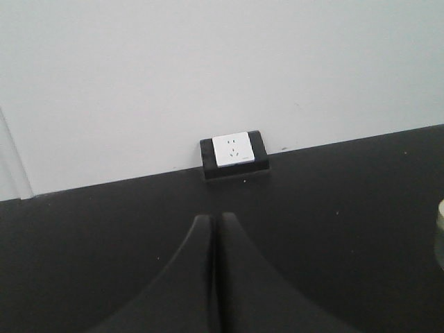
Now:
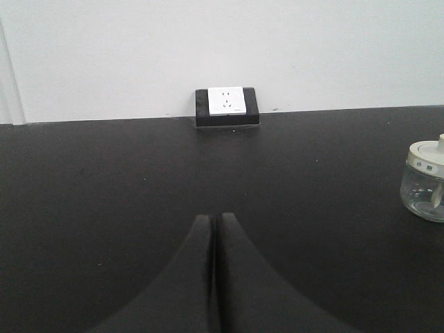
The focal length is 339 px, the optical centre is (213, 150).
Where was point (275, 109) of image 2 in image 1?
[283, 149]
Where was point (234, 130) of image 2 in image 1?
[245, 180]
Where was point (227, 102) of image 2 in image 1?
[234, 150]
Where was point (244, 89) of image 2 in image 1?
[249, 133]
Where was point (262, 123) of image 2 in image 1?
[272, 167]
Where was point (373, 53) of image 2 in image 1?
[377, 80]
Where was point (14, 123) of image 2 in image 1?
[22, 198]
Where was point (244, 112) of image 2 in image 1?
[252, 159]
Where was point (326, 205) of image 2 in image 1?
[356, 274]
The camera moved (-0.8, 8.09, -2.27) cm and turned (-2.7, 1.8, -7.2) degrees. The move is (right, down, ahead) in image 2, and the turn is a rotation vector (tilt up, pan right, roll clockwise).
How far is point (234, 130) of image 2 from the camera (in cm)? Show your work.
In image 1: (245, 180)
Lens distortion: small
Corrected for the turn = (245, 180) rotated by (2.7, -1.8, 7.2) degrees = (231, 167)
Disparity in y = 167 - 130 = 37 px
Pixels from centre = 167 - 150 = 17 px
Depth = (focal length * move down - pixels from centre * move ahead) / disparity = (339 * 8.09 - 17 * (-2.27)) / 37 = (2742.51 - (-38.59)) / 37 = 2781.1 / 37 = 75.2 cm
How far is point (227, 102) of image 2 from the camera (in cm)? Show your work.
In image 1: (234, 150)
Lens distortion: small
Corrected for the turn = (234, 150) rotated by (2.7, -1.8, 7.2) degrees = (224, 136)
Disparity in y = 136 - 102 = 34 px
Pixels from centre = 136 - 150 = -14 px
Depth = (focal length * move down - pixels from centre * move ahead) / disparity = (339 * 8.09 - (-14) * (-2.27)) / 34 = (2742.51 - 31.78) / 34 = 2710.73 / 34 = 79.7 cm
